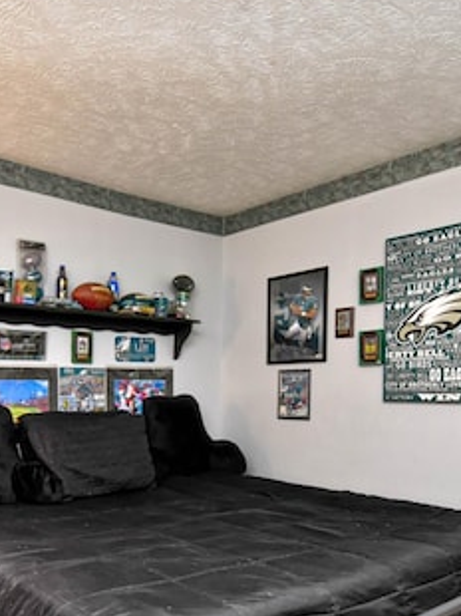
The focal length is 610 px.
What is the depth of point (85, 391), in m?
3.672
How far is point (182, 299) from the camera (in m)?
3.967
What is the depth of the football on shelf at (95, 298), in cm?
348.8
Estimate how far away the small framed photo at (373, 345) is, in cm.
334.0
